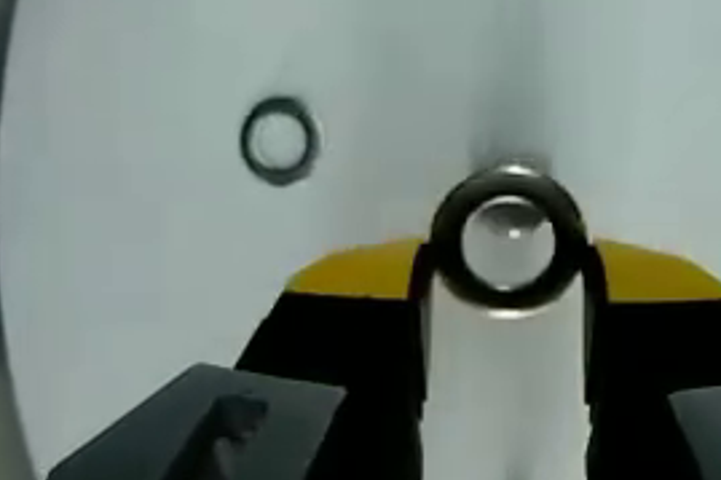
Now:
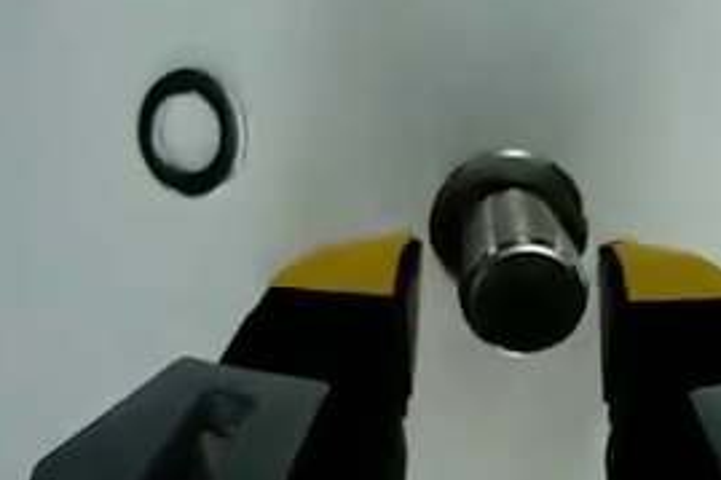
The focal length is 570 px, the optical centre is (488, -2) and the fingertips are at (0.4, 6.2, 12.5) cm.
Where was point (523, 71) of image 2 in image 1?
[530, 94]
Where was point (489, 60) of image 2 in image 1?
[500, 90]
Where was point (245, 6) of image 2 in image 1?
[307, 47]
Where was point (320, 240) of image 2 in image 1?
[348, 242]
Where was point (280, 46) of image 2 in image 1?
[336, 76]
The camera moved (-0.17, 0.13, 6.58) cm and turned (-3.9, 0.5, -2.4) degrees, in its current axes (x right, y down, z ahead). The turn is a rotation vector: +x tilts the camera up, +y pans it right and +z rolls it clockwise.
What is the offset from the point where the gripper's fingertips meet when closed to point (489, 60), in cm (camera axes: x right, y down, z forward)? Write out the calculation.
Match in image 1: (500, 90)
Lens distortion: small
Without the rotation = (500, 90) rotated by (3.9, -0.5, 2.4) degrees = (492, 51)
Parallax in y = 51 - 60 = -9 px, too small to triangulate
Estimated depth: about 14.4 cm
Right of the camera = (x - centre x) * depth / focal length = (489 - 488) * 14.4 / 570 = 0.0 cm
Down from the camera = (y - centre y) * depth / focal length = (60 - (-2)) * 14.4 / 570 = 1.6 cm
From the fingertips = (right, down, depth) - fingertips = (0.0, 1.6, 14.4) - (0.4, 6.2, 12.5) = (-0.4, -4.6, 1.9) cm
Is that point where the fingertips would close? no
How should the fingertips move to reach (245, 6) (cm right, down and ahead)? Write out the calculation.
Match in image 1: (307, 47)
Lens distortion: too large to triangulate
Estimated depth: about 14.6 cm
Right of the camera: about -6.7 cm
Down from the camera: about 0.2 cm
From the fingertips = (right, down, depth) - fingertips = (-6.7, 0.2, 14.6) - (0.4, 6.2, 12.5) = (-7.1, -6.0, 2.1) cm
Is that point where the fingertips would close? no
